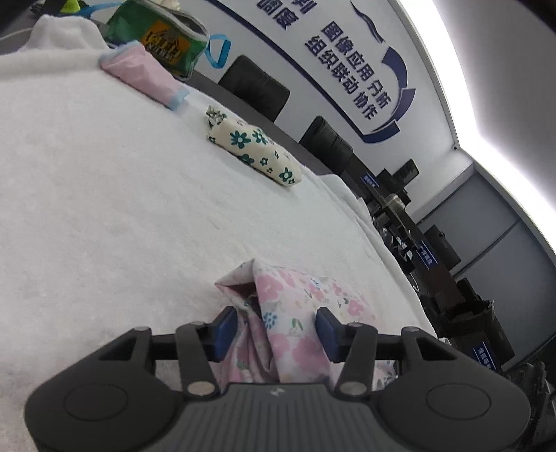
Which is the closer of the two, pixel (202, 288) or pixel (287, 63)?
pixel (202, 288)
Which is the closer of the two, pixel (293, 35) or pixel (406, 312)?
pixel (406, 312)
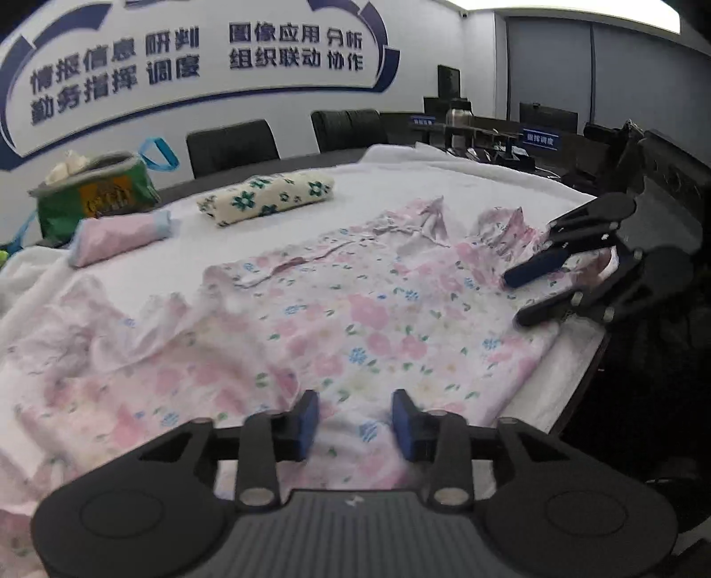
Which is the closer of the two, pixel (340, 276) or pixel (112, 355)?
pixel (112, 355)
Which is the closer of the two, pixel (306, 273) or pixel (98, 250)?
pixel (306, 273)
